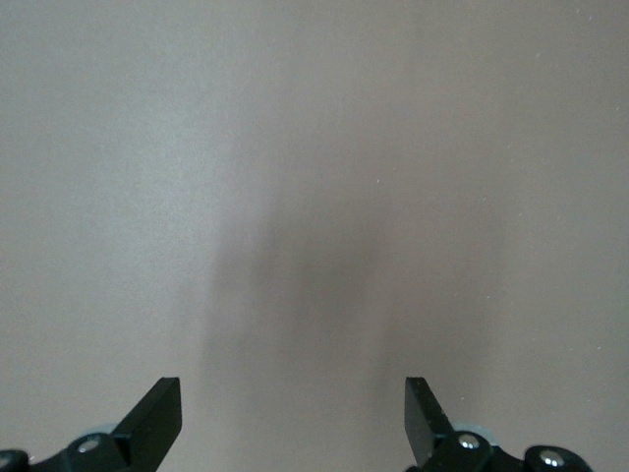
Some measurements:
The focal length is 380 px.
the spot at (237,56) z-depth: 11.8 inches
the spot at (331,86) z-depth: 12.4 inches
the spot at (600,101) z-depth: 14.8 inches
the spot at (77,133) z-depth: 10.9 inches
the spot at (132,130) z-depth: 11.3 inches
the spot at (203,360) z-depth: 12.2 inches
